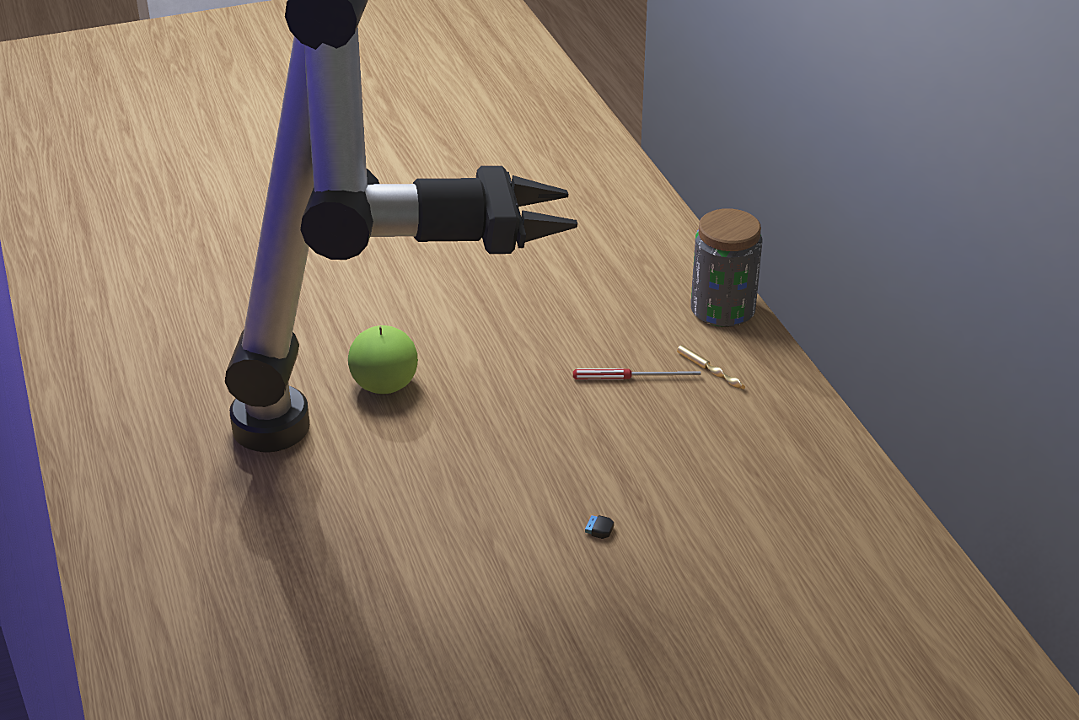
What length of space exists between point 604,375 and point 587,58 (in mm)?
2325

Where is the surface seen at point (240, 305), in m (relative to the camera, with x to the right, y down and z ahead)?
(-0.370, -0.067, 2.004)

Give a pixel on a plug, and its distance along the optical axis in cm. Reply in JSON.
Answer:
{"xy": [599, 526], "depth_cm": 167.9}

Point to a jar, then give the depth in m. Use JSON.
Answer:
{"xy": [726, 267], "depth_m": 1.906}

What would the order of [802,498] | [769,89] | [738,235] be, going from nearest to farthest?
[802,498], [738,235], [769,89]

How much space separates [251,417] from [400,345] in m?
0.19

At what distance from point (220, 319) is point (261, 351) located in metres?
0.28

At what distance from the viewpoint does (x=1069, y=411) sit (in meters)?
1.95

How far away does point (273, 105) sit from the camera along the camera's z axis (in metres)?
2.40

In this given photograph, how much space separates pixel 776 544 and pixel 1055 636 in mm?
610

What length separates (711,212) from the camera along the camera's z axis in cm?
193.5

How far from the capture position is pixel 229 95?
2423 millimetres

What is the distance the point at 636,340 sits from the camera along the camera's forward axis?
1.95m

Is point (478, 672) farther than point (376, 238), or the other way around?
point (376, 238)

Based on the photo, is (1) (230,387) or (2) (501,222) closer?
(2) (501,222)

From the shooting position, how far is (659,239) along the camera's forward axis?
2.12m

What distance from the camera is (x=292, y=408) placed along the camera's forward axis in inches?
70.56

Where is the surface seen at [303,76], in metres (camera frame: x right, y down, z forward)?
(-0.221, -0.265, 1.509)

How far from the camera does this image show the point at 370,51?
253.2 centimetres
